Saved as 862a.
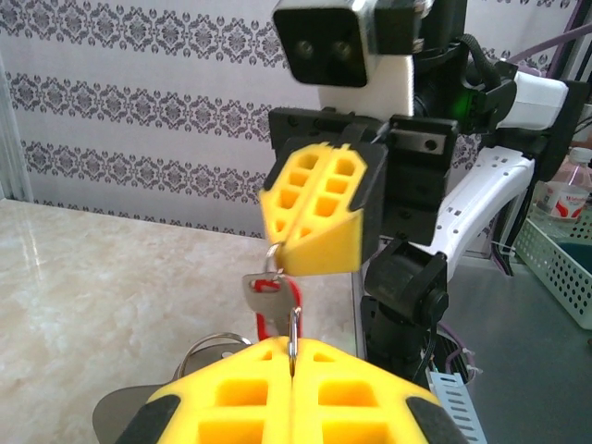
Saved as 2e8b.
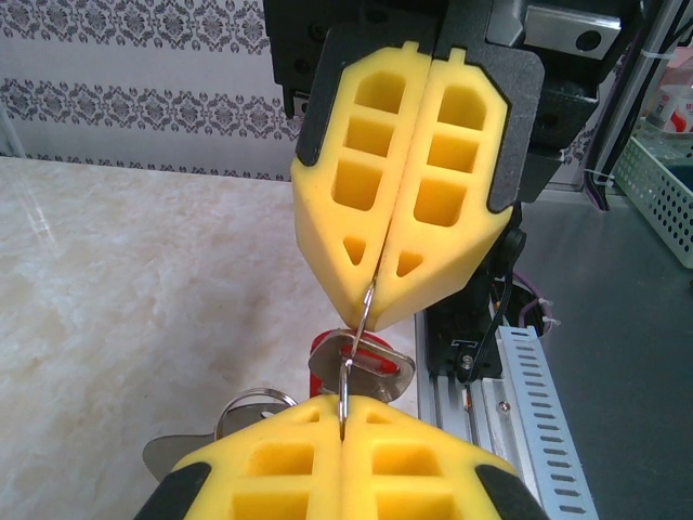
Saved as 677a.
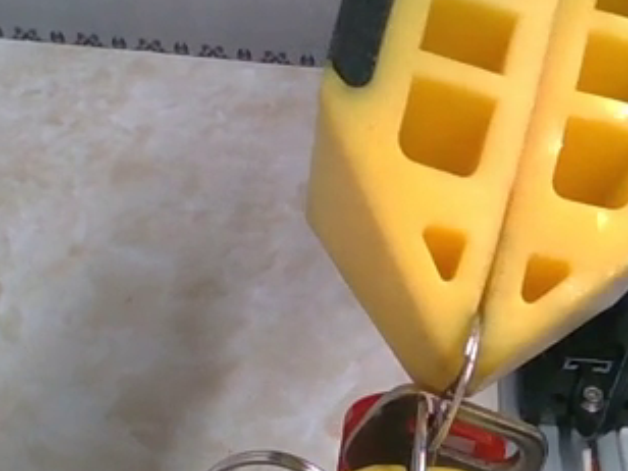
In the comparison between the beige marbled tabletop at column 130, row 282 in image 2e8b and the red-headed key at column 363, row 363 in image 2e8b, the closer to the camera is the red-headed key.
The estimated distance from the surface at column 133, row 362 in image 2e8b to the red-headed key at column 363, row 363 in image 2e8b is 15 in.
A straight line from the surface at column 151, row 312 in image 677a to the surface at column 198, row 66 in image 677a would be 11 in long.
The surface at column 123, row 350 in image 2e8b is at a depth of 16 in.
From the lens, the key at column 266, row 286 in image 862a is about 6 in away.
